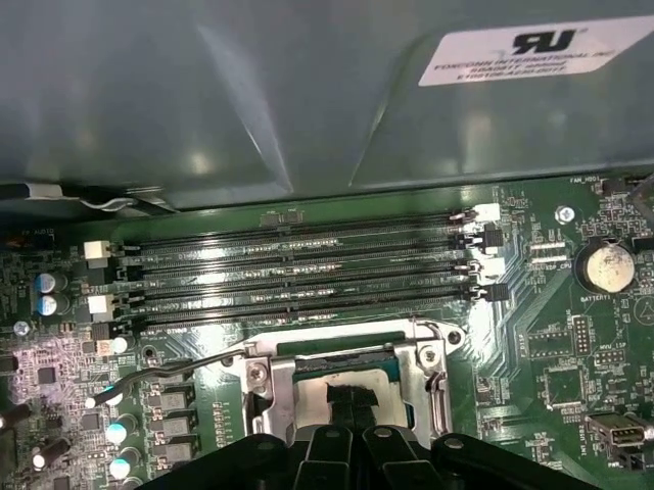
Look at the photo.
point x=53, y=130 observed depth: 83 mm
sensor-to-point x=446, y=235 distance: 167 mm
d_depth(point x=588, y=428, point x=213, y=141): 73 mm
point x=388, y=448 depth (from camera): 110 mm
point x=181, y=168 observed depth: 121 mm
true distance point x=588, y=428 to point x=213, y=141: 188 mm
